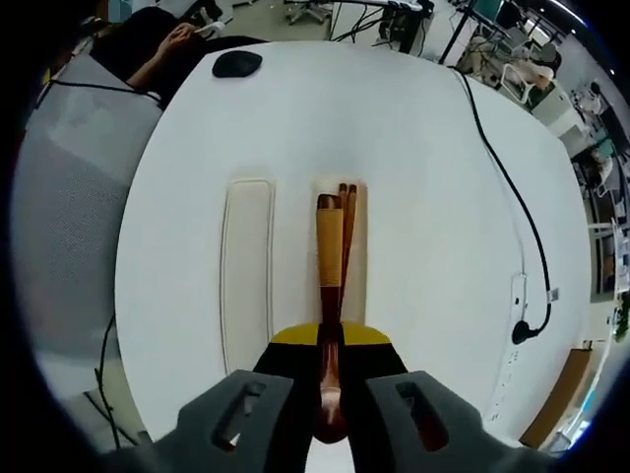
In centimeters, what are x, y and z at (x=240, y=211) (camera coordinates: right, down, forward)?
(-9.0, -2.0, 20.8)

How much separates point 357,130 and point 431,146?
10.4 cm

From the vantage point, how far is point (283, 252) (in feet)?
0.656

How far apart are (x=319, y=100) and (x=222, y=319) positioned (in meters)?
0.297

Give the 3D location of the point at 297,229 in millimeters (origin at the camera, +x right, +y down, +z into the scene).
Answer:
(-28, -1, 206)

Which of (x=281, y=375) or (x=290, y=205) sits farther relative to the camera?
(x=290, y=205)

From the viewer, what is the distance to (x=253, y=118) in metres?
0.238

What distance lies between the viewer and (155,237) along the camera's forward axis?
0.643ft

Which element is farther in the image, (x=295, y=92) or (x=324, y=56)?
(x=324, y=56)

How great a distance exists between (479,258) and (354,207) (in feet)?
0.570

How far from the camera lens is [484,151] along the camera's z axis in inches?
9.79

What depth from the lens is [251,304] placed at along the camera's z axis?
0.187m

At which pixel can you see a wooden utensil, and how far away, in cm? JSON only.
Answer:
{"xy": [329, 258], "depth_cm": 12.7}

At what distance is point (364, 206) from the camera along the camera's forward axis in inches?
8.37

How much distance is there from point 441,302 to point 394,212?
11.4 cm

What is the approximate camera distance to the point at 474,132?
0.257 metres

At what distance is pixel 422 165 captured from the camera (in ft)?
0.760

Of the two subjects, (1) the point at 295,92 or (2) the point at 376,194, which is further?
(1) the point at 295,92
